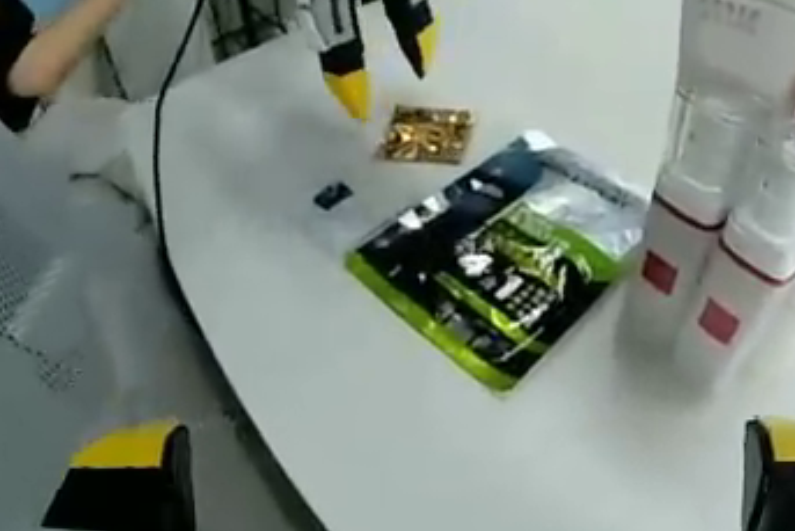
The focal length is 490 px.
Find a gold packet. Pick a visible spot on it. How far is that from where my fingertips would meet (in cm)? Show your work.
Where the fingertips would meet: pixel (506, 413), depth ≈ 12.8 cm
Gold packet: pixel (429, 135), depth ≈ 34.4 cm
Forward = object depth - fingertip depth = 34.4 - 12.8 = 21.6 cm
Right of the fingertips ≈ -3.6 cm
Down from the fingertips ≈ -11.0 cm
Distance = √(forward² + right² + down²) = √(21.6² + (-3.6)² + (-11.0)²) = 24.5 cm
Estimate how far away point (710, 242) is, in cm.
15.0
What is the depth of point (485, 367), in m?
0.20
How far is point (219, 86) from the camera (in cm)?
44.9
